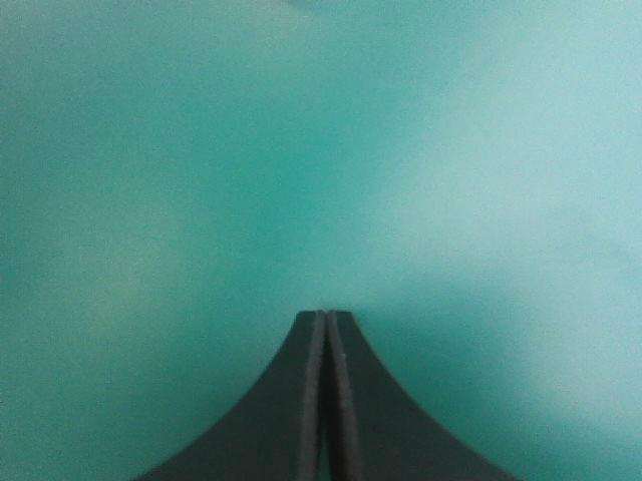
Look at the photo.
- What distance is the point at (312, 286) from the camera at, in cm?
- 12.3 cm
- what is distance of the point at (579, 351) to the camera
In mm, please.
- 108 mm
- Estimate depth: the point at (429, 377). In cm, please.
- 11.4 cm
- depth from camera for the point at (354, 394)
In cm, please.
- 8.2 cm
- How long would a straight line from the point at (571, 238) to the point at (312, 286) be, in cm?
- 6.1 cm
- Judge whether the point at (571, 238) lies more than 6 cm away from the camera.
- yes
